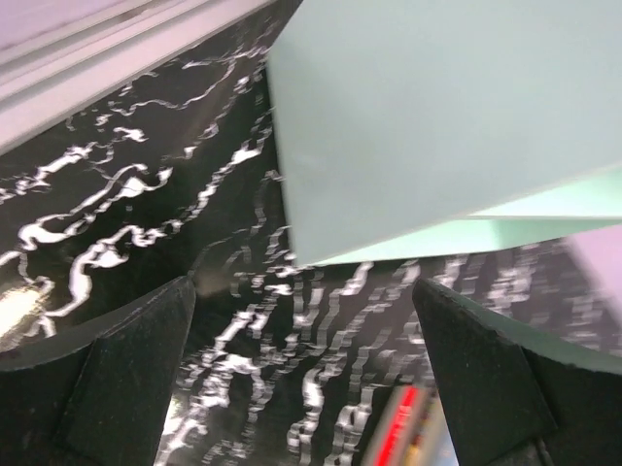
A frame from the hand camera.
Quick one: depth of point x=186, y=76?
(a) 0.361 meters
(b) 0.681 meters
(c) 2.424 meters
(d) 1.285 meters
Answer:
a
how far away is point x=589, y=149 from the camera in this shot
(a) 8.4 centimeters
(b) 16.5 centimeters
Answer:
b
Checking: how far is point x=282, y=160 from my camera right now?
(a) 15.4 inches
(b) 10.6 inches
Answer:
a
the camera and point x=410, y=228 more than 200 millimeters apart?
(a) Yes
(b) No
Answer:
a
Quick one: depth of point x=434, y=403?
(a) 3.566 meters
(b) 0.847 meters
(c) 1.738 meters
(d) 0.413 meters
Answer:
d
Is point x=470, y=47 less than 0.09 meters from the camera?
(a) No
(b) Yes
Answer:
a
